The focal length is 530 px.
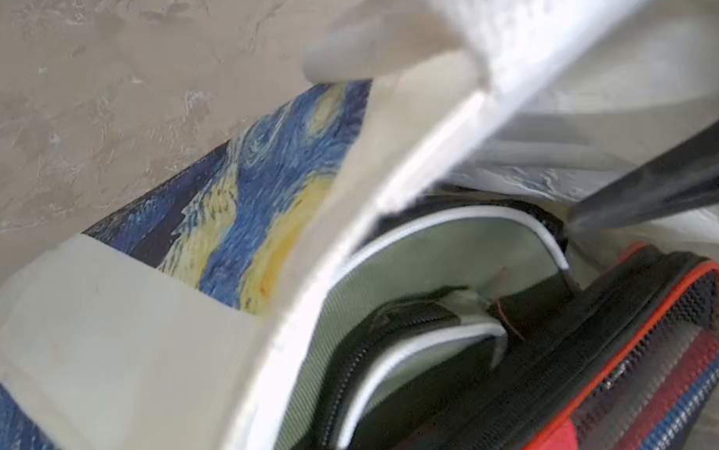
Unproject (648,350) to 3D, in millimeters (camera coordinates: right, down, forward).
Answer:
(105, 45, 236)

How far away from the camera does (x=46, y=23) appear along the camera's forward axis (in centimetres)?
35.3

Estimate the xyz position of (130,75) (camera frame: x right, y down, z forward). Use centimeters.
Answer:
(-17.3, -10.7, 36.9)

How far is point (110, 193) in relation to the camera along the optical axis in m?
0.34

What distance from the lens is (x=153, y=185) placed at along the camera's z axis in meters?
0.35

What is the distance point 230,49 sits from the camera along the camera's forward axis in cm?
40.9

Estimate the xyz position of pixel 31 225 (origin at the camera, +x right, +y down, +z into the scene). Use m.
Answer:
(-0.219, 0.000, 0.313)

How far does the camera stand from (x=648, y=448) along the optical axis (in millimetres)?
232

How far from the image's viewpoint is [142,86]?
370 millimetres

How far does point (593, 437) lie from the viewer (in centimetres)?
21.4

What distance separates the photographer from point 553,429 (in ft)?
0.63

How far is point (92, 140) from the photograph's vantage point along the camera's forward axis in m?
0.34
